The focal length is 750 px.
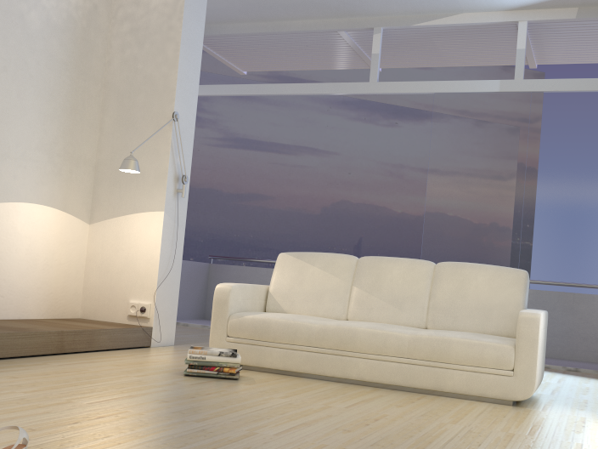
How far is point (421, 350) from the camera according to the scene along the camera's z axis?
459cm

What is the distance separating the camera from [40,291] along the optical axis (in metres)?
5.80

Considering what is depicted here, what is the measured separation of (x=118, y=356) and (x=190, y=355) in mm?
927

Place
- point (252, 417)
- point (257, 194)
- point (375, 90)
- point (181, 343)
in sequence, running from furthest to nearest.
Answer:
1. point (257, 194)
2. point (375, 90)
3. point (181, 343)
4. point (252, 417)

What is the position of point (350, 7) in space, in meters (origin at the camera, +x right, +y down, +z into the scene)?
(0.55, -2.31, 8.08)

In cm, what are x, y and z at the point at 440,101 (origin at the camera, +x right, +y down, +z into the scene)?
(149, -129, 798)

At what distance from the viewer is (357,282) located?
5440 mm

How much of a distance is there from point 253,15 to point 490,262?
3818 millimetres

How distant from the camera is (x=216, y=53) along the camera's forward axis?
989 cm

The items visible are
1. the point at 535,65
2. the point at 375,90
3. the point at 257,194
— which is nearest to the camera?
the point at 375,90

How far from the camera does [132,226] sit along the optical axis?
615 cm

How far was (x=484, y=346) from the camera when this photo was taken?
14.6ft

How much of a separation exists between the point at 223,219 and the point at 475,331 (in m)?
8.10

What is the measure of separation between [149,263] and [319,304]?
4.91ft

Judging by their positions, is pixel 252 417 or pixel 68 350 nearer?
pixel 252 417

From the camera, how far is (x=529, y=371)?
171 inches

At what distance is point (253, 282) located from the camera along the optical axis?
9.77 metres

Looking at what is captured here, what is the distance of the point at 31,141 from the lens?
18.5ft

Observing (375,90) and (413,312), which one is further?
(375,90)

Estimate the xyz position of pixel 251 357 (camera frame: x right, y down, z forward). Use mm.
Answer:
(-320, 889, 5017)

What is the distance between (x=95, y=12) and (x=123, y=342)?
2718 millimetres

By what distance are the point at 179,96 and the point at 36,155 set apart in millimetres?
1231

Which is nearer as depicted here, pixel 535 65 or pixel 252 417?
pixel 252 417
